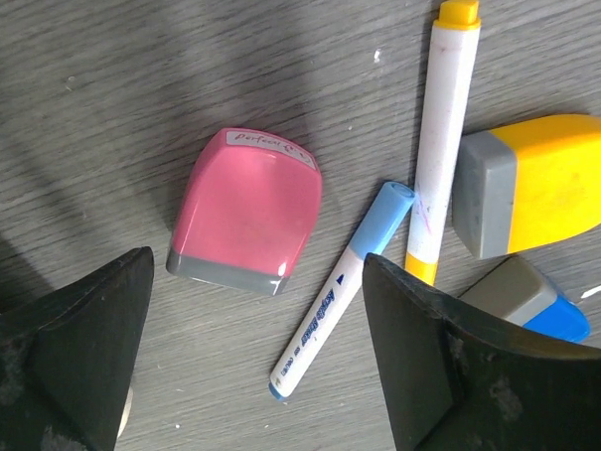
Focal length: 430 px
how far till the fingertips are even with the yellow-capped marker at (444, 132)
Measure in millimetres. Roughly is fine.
About 25 mm along the axis.
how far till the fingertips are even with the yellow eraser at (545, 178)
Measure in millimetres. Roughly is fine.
About 14 mm along the axis.
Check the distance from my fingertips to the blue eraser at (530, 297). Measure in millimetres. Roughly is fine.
I estimate 112 mm.
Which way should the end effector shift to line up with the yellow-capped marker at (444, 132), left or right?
Right, as far as I can tell.
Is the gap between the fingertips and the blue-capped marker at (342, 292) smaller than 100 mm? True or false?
True.
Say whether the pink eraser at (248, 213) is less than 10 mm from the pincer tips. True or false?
False.
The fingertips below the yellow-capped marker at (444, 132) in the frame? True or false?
True.
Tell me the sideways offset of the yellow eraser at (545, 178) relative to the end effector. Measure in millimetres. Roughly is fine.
Roughly 93 mm to the right for the yellow eraser at (545, 178).
